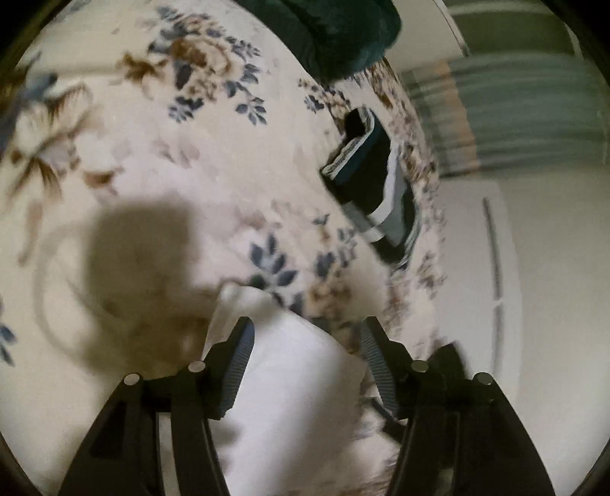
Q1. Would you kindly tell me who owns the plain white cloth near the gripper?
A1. I can't tell from the photo

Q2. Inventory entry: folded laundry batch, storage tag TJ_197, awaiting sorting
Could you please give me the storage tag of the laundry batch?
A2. TJ_197

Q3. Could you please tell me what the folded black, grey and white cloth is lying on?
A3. The floral fabric

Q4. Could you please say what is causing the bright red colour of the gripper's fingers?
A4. The fingers are black, not red

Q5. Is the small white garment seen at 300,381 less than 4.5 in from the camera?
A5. No

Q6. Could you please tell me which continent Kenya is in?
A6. Africa

